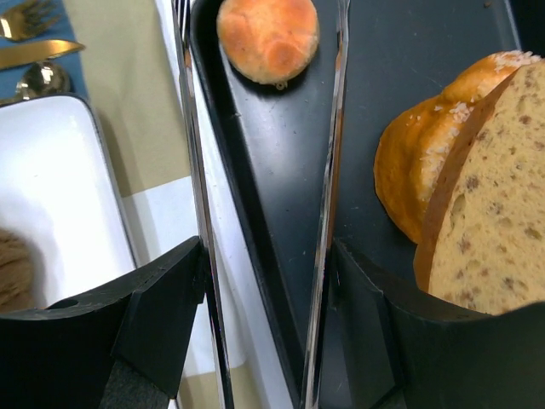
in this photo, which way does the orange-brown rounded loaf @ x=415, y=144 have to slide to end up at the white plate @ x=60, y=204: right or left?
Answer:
left
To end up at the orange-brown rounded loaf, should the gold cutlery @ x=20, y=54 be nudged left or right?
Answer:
right
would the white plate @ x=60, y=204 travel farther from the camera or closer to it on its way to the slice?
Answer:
closer
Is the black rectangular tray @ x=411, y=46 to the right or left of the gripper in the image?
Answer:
right
